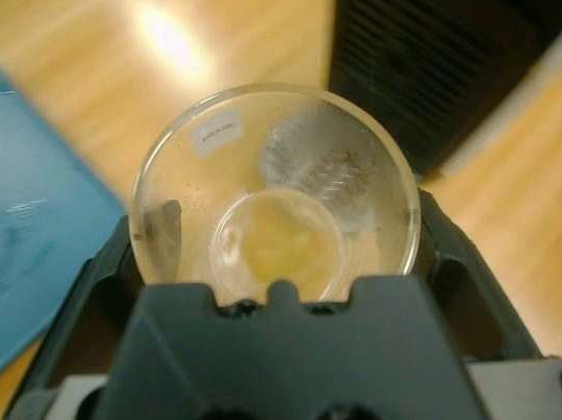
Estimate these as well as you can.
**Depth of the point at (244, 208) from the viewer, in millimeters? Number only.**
122

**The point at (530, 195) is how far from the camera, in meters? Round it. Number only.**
0.21

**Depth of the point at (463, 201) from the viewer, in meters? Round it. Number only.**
0.21

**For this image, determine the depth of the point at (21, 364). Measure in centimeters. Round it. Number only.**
18

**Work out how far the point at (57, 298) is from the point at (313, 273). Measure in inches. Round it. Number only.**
7

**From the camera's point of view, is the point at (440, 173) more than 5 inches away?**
yes

